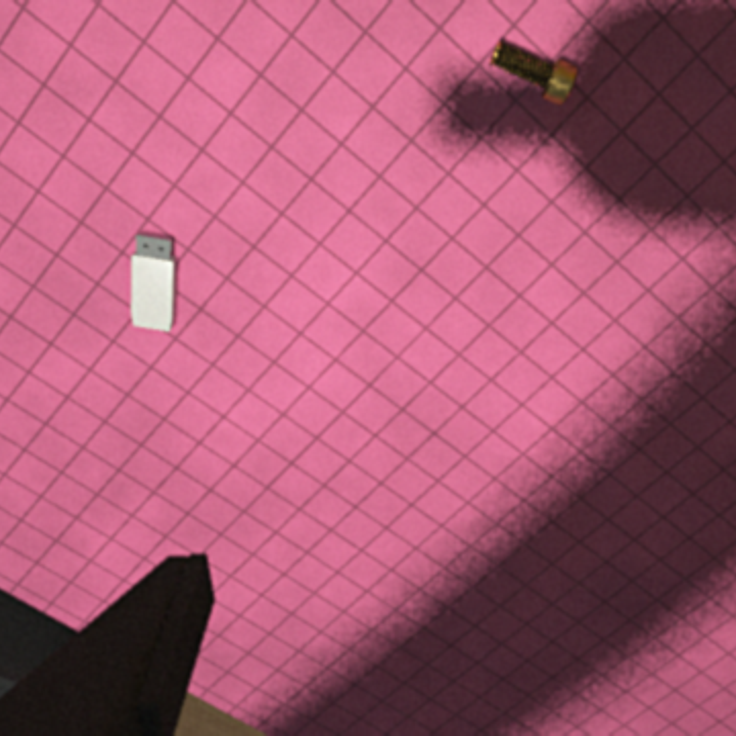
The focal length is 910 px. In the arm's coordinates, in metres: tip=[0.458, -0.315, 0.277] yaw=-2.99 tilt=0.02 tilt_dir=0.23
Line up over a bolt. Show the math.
Bolt: at (536, 72)
Going straight down, the gripper lands at: (489, 82)
Gap right in the picture ≈ 0.017 m
Gap up in the picture ≈ 0.006 m
Picture right, in the arm's axes = (cos(yaw), sin(yaw)) = (cos(-2.99), sin(-2.99)) = (-0.989, -0.151)
Picture up, in the arm's axes = (-sin(yaw), cos(yaw)) = (0.151, -0.989)
Move = gap right × picture right + gap up × picture up = 0.017 × (-0.989, -0.151) + 0.006 × (0.151, -0.989) = (-0.016, -0.009) m
Target = tip + move = (0.458, -0.315) + (-0.016, -0.009) = (0.442, -0.324) m
Length of the move = √((-0.016)² + (-0.009)²) = 0.018 m
Already lined up (within 0.02 m)? 0.018 < 0.02, so yes
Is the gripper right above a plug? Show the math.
Plug: at (154, 283)
Going straight down, the gripper lands at: (489, 82)
Gap right in the picture ≈ -0.143 m
Gap up in the picture ≈ -0.080 m
Picture right, in the arm's axes = (cos(yaw), sin(yaw)) = (cos(-2.99), sin(-2.99)) = (-0.989, -0.151)
Picture up, in the arm's axes = (-sin(yaw), cos(yaw)) = (0.151, -0.989)
Move = gap right × picture right + gap up × picture up = -0.143 × (-0.989, -0.151) + (-0.080) × (0.151, -0.989) = (0.129, 0.101) m
Target = tip + move = (0.458, -0.315) + (0.129, 0.101) = (0.587, -0.214) m
Length of the move = √(0.129² + 0.101²) = 0.164 m
Lined up (within 0.02 m)? 0.164 ≥ 0.02, so no
